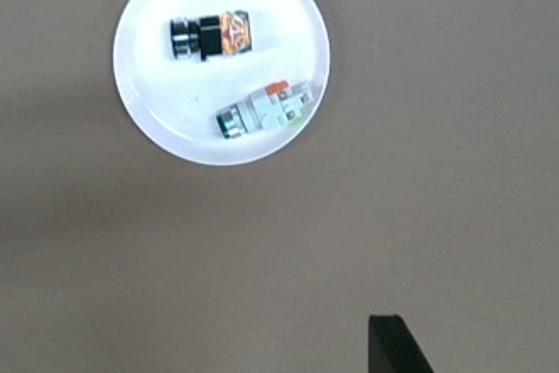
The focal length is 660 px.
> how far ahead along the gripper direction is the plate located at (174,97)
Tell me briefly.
That'd be 41.7 cm.
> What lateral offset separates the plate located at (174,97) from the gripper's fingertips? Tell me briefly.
For the plate located at (174,97): 2.4 cm left.
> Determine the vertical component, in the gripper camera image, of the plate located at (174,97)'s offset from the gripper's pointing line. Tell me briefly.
A correction of 0.7 cm up.
